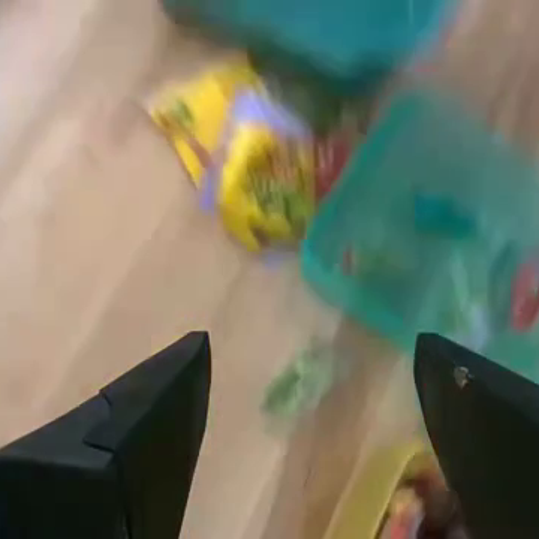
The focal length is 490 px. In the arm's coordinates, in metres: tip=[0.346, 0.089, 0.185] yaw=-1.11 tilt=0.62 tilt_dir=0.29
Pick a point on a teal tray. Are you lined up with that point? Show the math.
Teal tray: pixel (461, 252)
Where the gripper would land, going straight down: (256, 386)
Gap right in the picture ≈ 0.137 m
Gap up in the picture ≈ 0.086 m
Picture right, in the arm's axes = (cos(yaw), sin(yaw)) = (cos(-1.11), sin(-1.11)) = (0.445, -0.896)
Picture up, in the arm's axes = (-sin(yaw), cos(yaw)) = (0.896, 0.445)
Move = gap right × picture right + gap up × picture up = 0.137 × (0.445, -0.896) + 0.086 × (0.896, 0.445) = (0.138, -0.084) m
New position = tip + move = (0.346, 0.089) + (0.138, -0.084) = (0.484, 0.005) m
Distance to move = √(0.138² + (-0.084)²) = 0.162 m
Lined up (within 0.02 m)? 0.162 ≥ 0.02, so no
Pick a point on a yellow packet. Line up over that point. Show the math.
Yellow packet: pixel (189, 107)
Where the gripper would land, going straight down: (256, 386)
Gap right in the picture ≈ -0.044 m
Gap up in the picture ≈ 0.168 m
Picture right, in the arm's axes = (cos(yaw), sin(yaw)) = (cos(-1.11), sin(-1.11)) = (0.445, -0.896)
Picture up, in the arm's axes = (-sin(yaw), cos(yaw)) = (0.896, 0.445)
Move = gap right × picture right + gap up × picture up = -0.044 × (0.445, -0.896) + 0.168 × (0.896, 0.445) = (0.131, 0.114) m
New position = tip + move = (0.346, 0.089) + (0.131, 0.114) = (0.477, 0.203) m
Distance to move = √(0.131² + 0.114²) = 0.174 m
Lined up already (within 0.02 m)? 0.174 ≥ 0.02, so no
